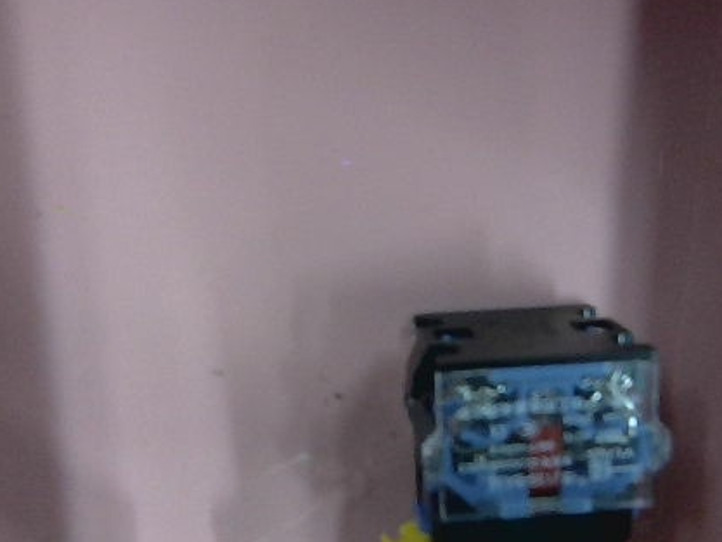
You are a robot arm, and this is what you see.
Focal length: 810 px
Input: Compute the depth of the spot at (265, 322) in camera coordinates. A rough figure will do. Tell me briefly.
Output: 14 cm from the camera.
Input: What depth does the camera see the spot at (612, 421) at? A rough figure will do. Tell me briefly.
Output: Approximately 12 cm.
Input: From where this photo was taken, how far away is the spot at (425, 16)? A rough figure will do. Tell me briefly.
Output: Roughly 13 cm from the viewpoint.
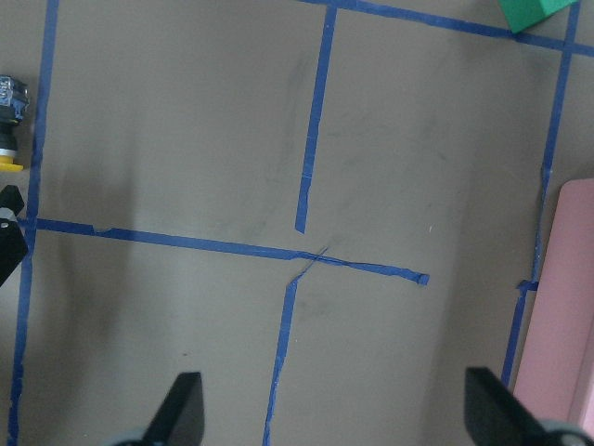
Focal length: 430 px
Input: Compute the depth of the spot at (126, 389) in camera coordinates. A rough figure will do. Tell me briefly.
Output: 42 cm from the camera.
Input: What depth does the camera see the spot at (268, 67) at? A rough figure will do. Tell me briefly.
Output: Approximately 40 cm.
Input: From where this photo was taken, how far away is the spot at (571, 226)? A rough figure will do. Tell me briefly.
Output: Roughly 41 cm from the viewpoint.
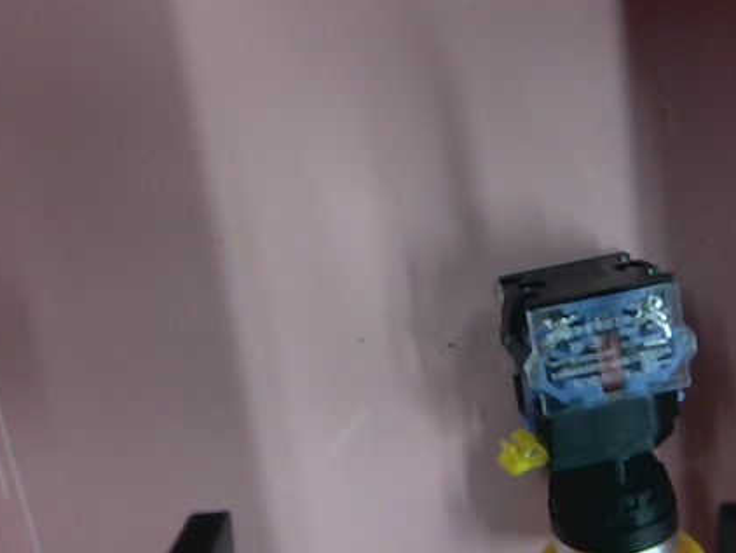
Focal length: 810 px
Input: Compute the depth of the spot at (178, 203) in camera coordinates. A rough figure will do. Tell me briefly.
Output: 19 cm from the camera.
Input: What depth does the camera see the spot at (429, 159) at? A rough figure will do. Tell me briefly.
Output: Approximately 19 cm.
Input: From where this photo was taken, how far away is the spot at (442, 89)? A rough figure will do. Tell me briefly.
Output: Roughly 18 cm from the viewpoint.
